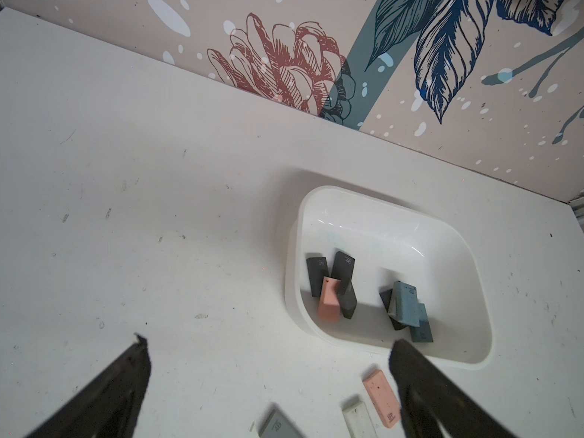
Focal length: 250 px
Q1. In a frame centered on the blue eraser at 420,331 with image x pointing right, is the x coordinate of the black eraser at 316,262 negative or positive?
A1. Negative

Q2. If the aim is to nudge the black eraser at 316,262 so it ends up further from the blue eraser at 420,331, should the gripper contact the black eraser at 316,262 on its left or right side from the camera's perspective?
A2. Right

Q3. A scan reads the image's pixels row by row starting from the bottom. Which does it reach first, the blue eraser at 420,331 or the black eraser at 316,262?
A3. The blue eraser

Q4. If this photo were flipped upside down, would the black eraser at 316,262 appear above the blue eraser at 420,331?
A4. No

